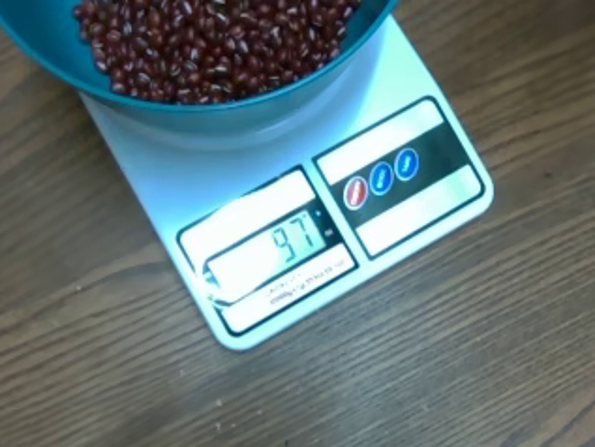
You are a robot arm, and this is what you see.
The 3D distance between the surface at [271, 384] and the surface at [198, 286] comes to 5.9 centimeters.
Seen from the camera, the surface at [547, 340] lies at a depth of 29.6 centimeters.
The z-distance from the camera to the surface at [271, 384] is 28.7 centimeters.
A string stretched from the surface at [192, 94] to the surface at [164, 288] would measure 9.4 centimeters.
